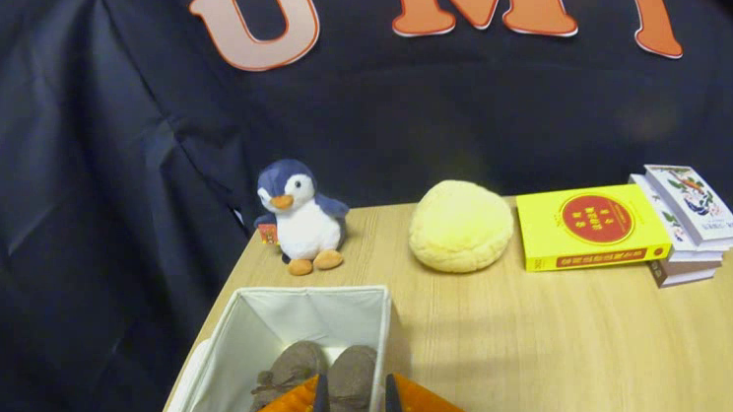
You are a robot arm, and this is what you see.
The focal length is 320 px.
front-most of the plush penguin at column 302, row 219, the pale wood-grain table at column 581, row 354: The pale wood-grain table.
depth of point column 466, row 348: 15.6 inches.
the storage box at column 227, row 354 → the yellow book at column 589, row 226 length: 23.3 inches.
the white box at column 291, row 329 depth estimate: 15.9 inches.
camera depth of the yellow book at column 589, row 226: 18.2 inches.
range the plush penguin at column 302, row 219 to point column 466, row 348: 14.6 inches.
